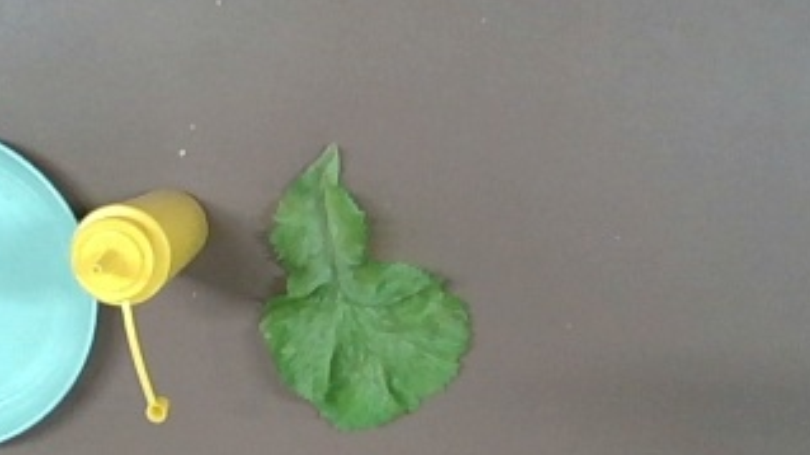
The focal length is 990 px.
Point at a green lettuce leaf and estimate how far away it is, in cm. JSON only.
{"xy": [369, 339], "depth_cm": 60.1}
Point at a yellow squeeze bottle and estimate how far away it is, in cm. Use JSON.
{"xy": [130, 250], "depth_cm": 44.7}
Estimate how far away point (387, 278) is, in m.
0.592
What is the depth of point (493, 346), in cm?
61.2
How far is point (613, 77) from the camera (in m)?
0.580
